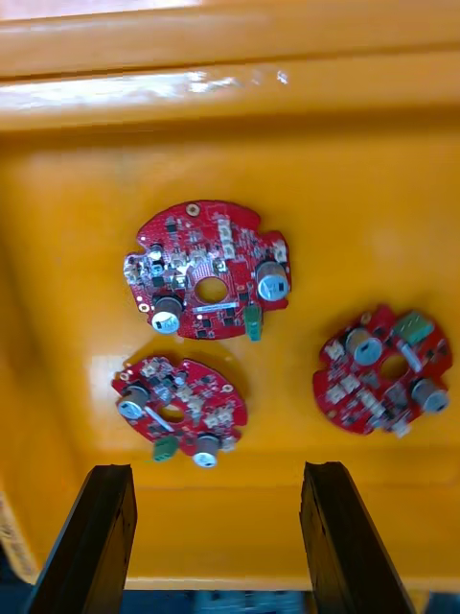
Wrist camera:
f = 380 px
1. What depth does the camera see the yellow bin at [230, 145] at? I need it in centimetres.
Approximately 18.9 cm.
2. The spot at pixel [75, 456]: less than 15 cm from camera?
No.
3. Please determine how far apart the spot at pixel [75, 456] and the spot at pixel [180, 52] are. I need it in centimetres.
Approximately 28.7 cm.
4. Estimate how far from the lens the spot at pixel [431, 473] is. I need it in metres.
Approximately 0.288 m.
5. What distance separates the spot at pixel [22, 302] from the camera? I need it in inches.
Approximately 9.2 in.
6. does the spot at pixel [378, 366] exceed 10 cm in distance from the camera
Yes.
